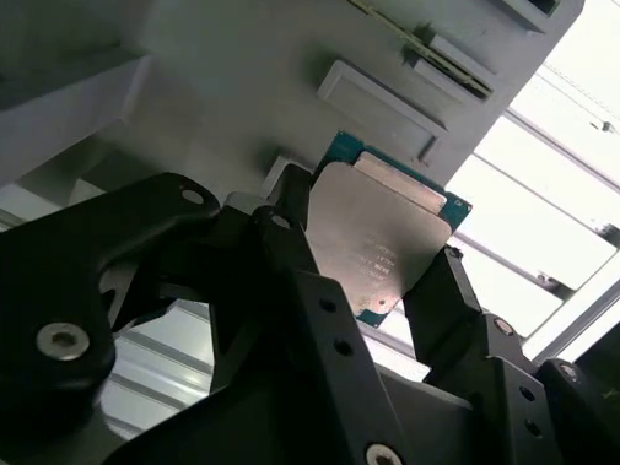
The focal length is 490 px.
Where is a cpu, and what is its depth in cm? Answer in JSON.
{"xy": [379, 242], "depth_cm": 14.2}
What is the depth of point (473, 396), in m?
0.098
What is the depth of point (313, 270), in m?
0.097
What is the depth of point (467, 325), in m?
0.124
